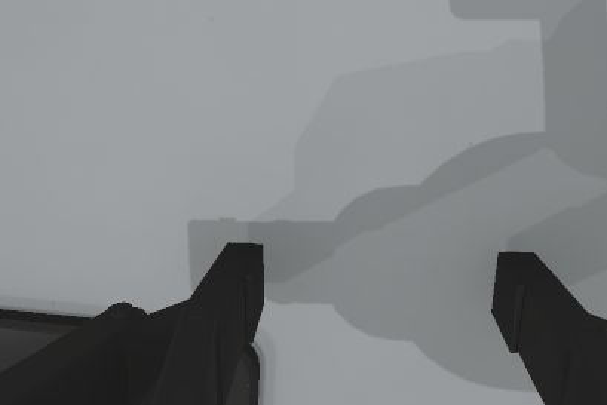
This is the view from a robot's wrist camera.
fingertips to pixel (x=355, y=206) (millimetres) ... 20
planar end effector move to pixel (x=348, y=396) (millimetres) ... 8 left, then 41 down
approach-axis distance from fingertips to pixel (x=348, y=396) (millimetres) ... 5
